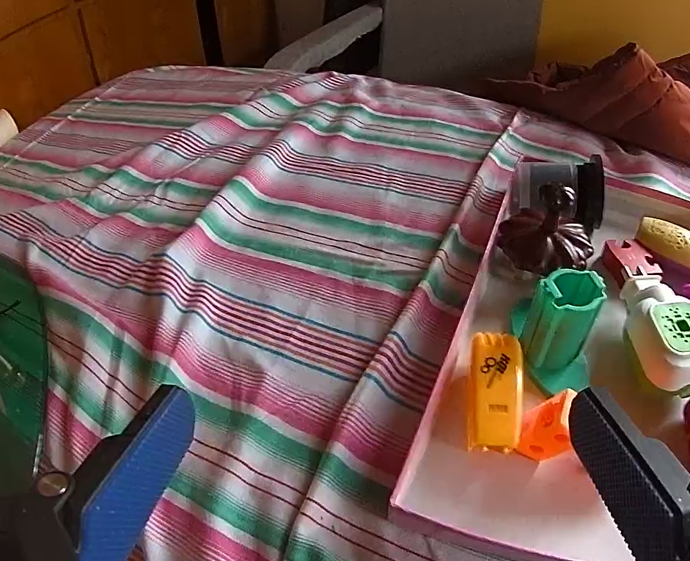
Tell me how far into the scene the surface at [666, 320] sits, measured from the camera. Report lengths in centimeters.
It's about 19.9cm away.
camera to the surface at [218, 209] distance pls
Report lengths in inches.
Depth: 14.1in.
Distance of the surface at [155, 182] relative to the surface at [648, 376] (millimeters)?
Looks like 447mm.
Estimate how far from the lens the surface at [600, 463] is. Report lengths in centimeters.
It's about 8.6cm away.
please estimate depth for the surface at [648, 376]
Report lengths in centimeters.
The depth is 19.5cm.
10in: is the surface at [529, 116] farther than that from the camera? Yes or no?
yes
